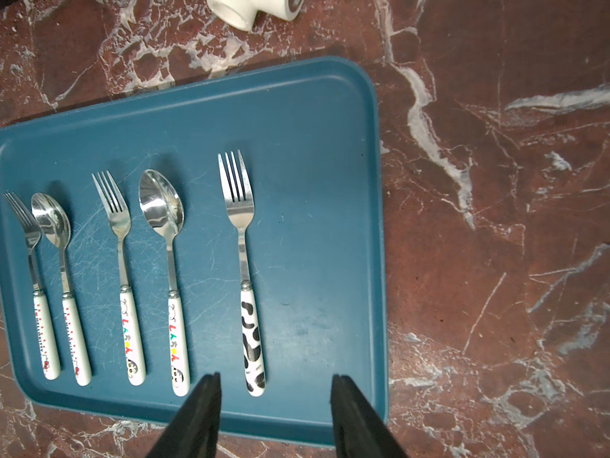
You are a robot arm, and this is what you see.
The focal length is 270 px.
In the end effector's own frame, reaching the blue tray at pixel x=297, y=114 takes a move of 1.5 centimeters to the right, 7.4 centimeters up and 15.3 centimeters forward.
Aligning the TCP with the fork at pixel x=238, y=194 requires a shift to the left.
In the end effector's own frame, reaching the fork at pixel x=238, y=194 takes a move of 3.0 centimeters to the left, 2.1 centimeters up and 14.2 centimeters forward.
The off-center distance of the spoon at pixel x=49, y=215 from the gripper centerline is 20.5 centimeters to the left.
